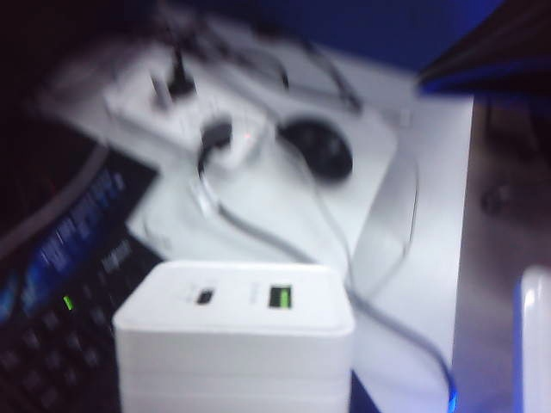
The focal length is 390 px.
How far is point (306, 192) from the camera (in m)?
0.470
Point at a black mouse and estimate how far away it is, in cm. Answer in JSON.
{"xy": [318, 146], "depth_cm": 46.4}
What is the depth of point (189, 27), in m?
0.669
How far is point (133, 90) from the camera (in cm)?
48.9
